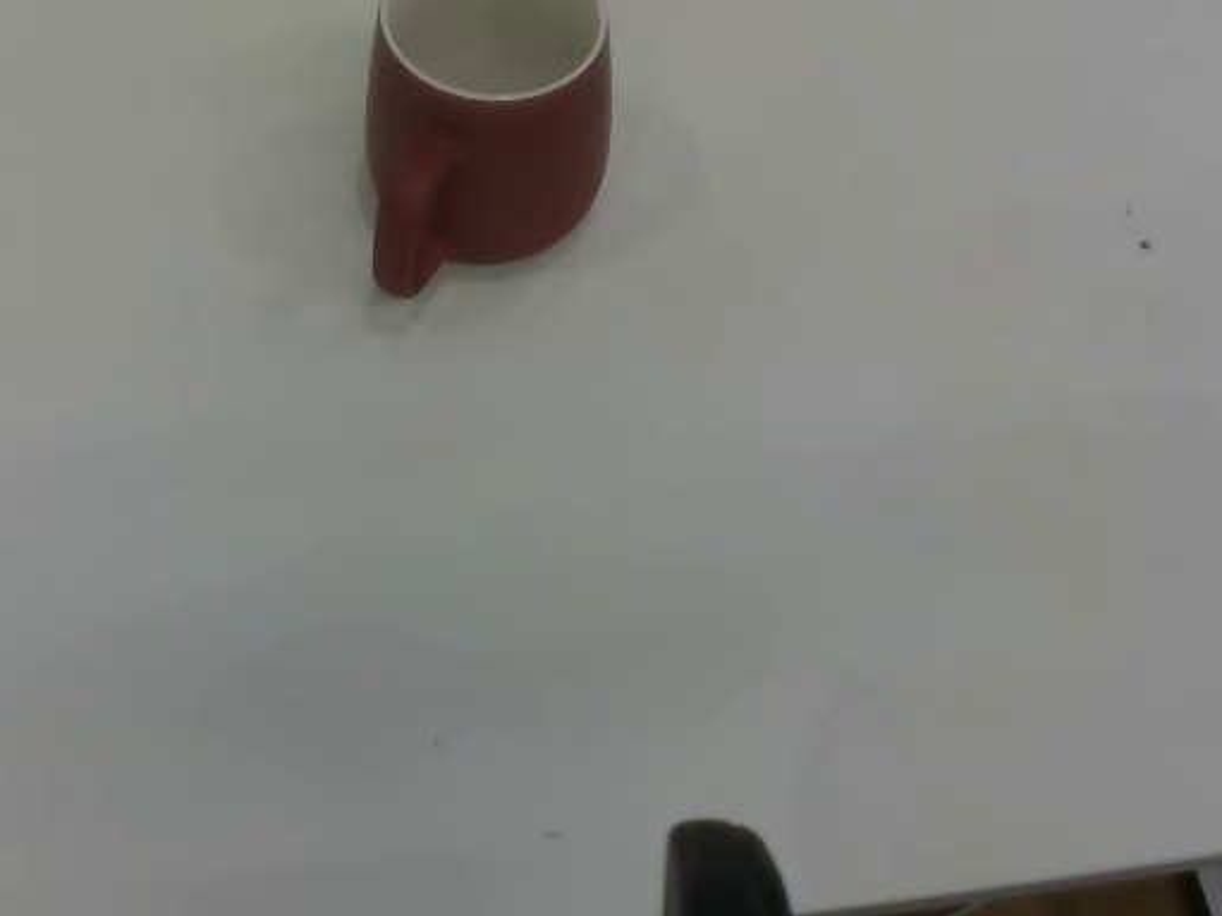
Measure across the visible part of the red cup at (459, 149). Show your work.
Actual size ~ 8.9 cm
Opposite edges: (367, 149), (608, 149)
Apparent size = 608 - 367 = 241 px
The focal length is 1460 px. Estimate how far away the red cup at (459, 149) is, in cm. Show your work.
Distance = focal length * actual size / apparent size = 1460 * 8.9 / 241 = 53.9 cm
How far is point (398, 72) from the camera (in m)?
0.498
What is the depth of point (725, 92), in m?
0.601
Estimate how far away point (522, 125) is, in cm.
49.9
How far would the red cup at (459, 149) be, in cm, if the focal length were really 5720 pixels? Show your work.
Distance = focal length * actual size / apparent size = 5720 * 8.9 / 241 = 211.2 cm
